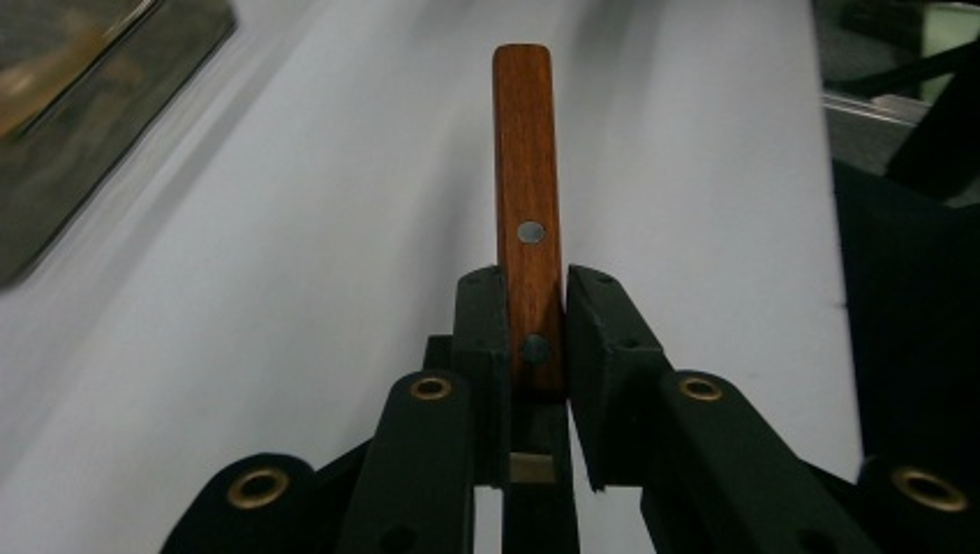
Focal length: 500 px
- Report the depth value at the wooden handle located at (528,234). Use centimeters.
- Estimated at 10 centimeters.
